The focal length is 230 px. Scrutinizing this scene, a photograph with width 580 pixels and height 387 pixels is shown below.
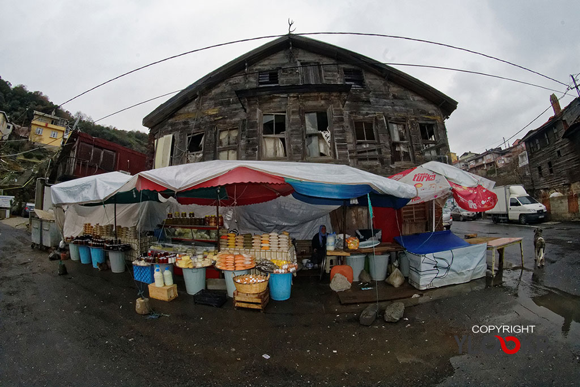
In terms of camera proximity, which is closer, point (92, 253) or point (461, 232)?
point (92, 253)

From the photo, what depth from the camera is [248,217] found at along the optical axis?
8883mm

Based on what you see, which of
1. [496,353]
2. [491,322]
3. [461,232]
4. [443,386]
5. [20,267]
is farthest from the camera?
[461,232]

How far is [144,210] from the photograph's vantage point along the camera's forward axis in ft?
33.3

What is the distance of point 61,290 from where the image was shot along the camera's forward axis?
21.3 ft

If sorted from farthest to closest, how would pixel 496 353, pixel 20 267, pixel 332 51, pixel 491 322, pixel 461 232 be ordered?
pixel 461 232 > pixel 332 51 > pixel 20 267 > pixel 491 322 > pixel 496 353

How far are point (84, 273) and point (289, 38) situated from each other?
13.8 metres

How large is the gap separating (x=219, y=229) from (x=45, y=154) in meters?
47.8

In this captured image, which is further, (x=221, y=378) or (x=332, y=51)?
(x=332, y=51)

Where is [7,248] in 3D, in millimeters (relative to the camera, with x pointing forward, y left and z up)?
(12125, 15021, -2917)

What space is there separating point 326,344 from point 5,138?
176ft

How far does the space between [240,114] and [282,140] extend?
2.55m

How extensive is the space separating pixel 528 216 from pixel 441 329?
2216cm

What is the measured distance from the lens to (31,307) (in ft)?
17.9

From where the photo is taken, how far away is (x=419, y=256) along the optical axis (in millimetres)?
6250

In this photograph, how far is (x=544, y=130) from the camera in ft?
83.8

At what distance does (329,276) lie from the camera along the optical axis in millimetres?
7512

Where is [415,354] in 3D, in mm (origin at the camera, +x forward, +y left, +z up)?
(3627, -1993, -2564)

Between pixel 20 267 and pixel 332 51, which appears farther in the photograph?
pixel 332 51

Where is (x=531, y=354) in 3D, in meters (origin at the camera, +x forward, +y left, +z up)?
(3.50, -3.70, -2.46)

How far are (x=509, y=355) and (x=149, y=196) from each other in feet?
34.0

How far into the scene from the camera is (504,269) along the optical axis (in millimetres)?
7742

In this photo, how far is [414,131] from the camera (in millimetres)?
11422
